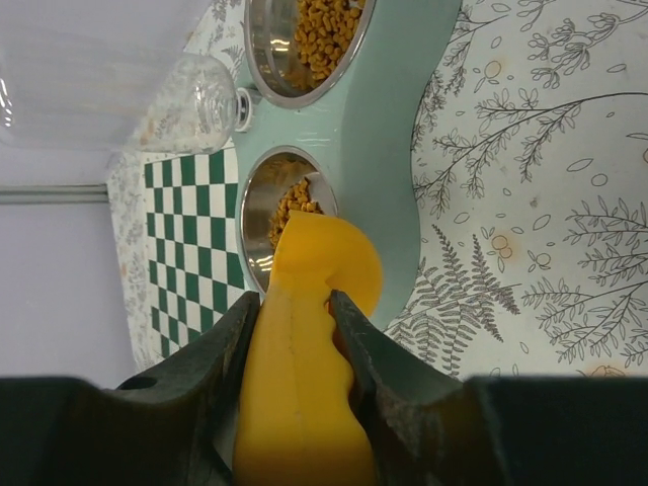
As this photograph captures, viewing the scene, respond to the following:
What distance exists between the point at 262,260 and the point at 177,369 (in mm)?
271

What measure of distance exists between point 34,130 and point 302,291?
0.20 meters

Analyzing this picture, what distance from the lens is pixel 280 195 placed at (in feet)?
1.14

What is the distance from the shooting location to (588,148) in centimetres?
21.0

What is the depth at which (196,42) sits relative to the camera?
50.5 cm

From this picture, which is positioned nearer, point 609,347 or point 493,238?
point 609,347

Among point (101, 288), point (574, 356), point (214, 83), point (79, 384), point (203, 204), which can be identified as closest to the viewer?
point (79, 384)

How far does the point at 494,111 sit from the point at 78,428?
25.3cm

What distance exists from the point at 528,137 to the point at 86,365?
860 mm

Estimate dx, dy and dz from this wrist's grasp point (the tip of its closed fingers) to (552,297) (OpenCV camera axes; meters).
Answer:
(0.125, 0.007, 0.078)

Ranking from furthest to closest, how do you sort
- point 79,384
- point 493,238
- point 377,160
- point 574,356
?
point 377,160 → point 493,238 → point 574,356 → point 79,384

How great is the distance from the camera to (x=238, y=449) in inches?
2.70

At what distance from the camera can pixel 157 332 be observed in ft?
2.20

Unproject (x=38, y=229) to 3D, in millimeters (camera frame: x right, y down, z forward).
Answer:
(-563, -27, 824)

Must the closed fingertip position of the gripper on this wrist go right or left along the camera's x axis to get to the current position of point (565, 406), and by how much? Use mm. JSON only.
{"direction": "right", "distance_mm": 28}

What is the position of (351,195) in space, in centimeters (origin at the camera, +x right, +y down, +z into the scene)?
(1.6, -2.8, 26.2)

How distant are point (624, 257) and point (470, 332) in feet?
0.29

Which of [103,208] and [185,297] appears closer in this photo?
[185,297]

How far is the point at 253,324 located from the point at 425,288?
189 millimetres

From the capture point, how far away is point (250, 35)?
31.9 cm

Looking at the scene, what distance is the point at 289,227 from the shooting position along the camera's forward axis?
0.18m

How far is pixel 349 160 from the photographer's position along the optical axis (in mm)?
262

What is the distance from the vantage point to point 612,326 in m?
0.21

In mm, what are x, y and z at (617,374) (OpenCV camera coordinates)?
(134, 60, 207)

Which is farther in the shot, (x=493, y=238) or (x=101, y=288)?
(x=101, y=288)

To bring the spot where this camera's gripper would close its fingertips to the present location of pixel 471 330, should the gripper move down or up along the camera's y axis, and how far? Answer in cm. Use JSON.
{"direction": "down", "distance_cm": 3.1}

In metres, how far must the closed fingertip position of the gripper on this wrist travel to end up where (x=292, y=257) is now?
0.03
